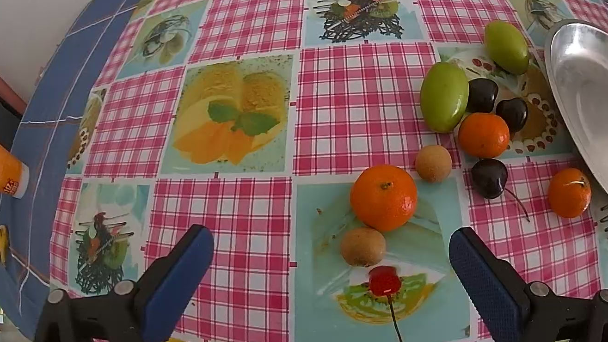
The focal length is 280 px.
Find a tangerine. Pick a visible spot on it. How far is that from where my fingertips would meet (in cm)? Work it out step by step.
Where the fingertips would meet: pixel (328, 217), depth ~ 13.1 cm
Tangerine: pixel (384, 192), depth ~ 15.6 cm
Ahead = object depth - fingertip depth = 15.6 - 13.1 = 2.5 cm
Right of the fingertips ~ 3.1 cm
Down from the fingertips ~ -0.7 cm
Straight-line distance = sqrt(ahead**2 + right**2 + down**2) = sqrt(2.5**2 + 3.1**2 + (-0.7)**2) = 4.0 cm
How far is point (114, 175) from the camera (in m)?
0.219
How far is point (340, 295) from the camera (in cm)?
16.2
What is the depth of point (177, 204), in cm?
20.1
